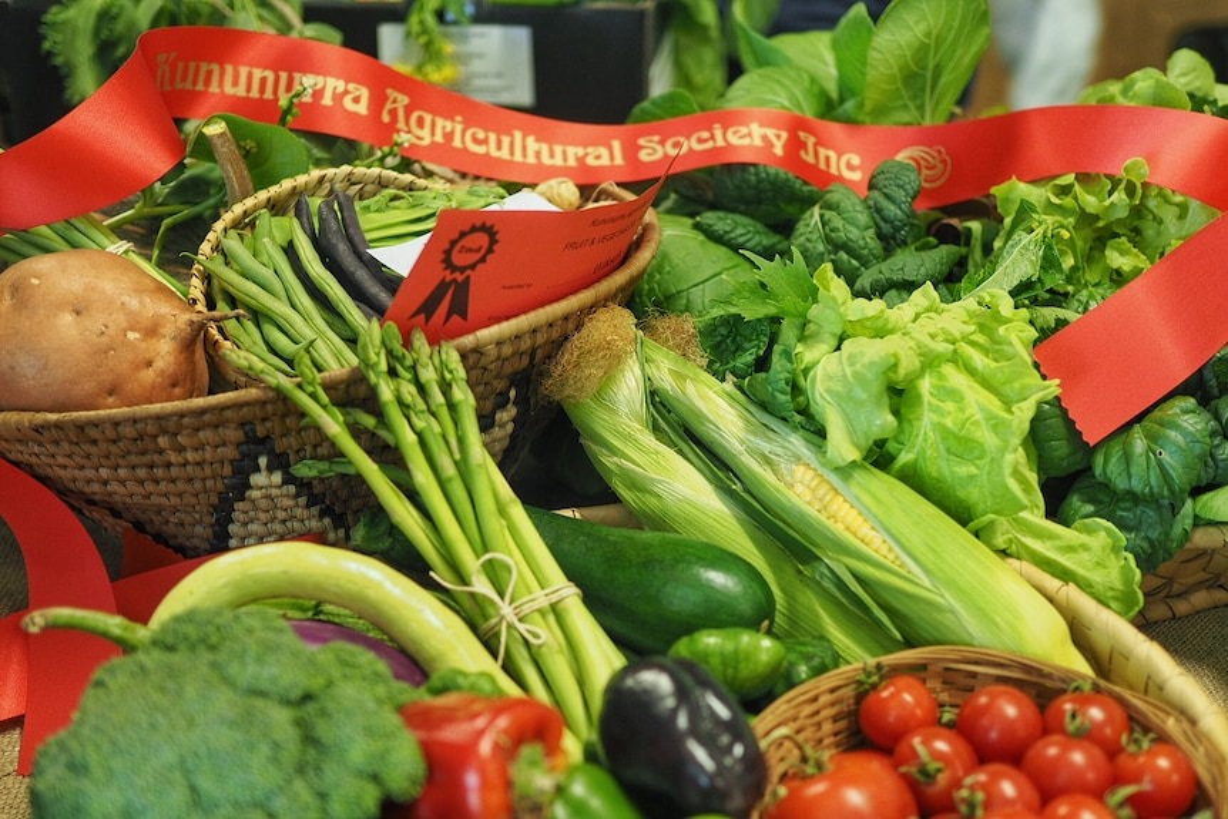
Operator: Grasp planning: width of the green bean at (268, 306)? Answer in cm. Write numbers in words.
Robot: one centimetre
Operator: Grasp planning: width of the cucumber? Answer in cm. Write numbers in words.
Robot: five centimetres
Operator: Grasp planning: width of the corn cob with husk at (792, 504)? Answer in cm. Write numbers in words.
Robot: six centimetres
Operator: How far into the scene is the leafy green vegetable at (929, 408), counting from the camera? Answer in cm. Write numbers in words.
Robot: seventy-six centimetres
